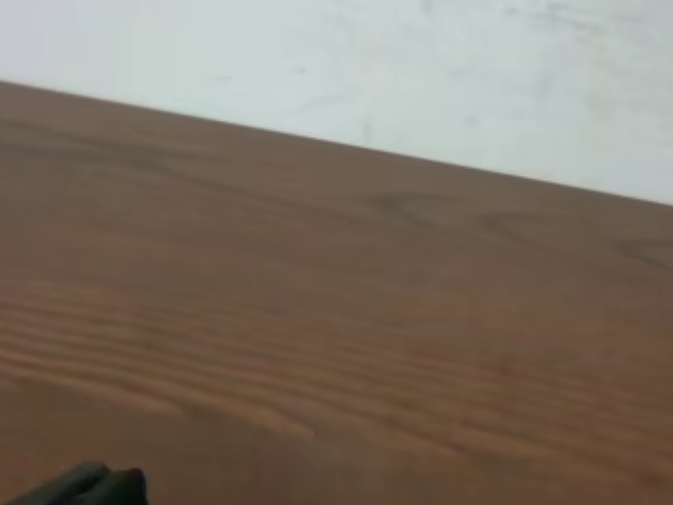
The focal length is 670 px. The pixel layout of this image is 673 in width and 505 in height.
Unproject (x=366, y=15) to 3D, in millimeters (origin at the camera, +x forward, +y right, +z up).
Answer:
(547, 26, 192)

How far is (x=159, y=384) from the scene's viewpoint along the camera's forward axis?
34.0cm

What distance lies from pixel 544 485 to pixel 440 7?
385mm

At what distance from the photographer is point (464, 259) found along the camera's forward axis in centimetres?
46.5

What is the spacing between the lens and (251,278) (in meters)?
0.42

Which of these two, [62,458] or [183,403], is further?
[183,403]

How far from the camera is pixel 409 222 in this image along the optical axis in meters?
0.50

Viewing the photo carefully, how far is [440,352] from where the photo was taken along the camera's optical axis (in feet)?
1.24

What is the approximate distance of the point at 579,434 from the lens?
0.33 m

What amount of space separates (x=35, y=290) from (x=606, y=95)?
1.455 ft

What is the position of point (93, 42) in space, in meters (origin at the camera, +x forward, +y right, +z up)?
(0.606, -0.200, 0.177)

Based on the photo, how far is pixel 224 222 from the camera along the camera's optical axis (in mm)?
477

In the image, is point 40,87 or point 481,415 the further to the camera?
point 40,87

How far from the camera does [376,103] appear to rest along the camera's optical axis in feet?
1.91

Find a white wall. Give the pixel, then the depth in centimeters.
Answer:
[612, 37], 51.6 centimeters

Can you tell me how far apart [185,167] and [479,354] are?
0.926 feet

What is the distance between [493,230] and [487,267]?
0.06 metres

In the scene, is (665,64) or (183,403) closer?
(183,403)
